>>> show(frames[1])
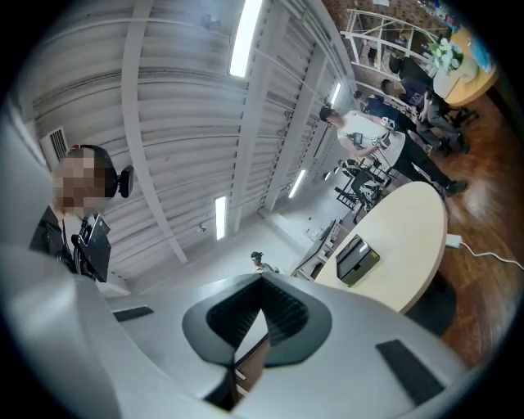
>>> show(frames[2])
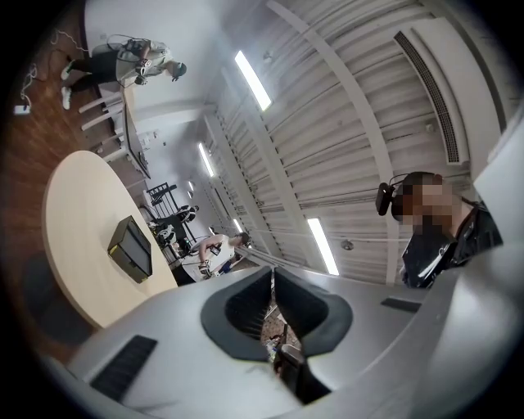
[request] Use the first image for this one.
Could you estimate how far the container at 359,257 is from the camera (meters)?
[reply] Estimated at 0.44 m.
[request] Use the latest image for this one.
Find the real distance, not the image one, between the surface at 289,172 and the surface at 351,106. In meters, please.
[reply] That's roughly 1.47 m.
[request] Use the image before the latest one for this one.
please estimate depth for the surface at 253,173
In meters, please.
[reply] That's 3.05 m.
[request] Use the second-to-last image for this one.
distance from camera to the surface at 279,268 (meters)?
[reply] It's 3.33 m away.
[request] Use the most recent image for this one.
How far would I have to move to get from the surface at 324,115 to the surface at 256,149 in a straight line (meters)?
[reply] Roughly 1.66 m.
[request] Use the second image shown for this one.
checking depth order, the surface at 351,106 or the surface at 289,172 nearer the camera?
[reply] The nearer one is the surface at 351,106.
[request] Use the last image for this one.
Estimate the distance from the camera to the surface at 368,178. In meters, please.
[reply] The camera is 1.37 m from the surface at 368,178.
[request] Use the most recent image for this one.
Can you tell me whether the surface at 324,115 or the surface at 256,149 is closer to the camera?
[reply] The surface at 324,115, it seems.
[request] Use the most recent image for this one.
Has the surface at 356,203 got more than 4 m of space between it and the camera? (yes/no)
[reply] No.
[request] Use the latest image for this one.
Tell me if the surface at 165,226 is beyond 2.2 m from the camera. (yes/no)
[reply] No.
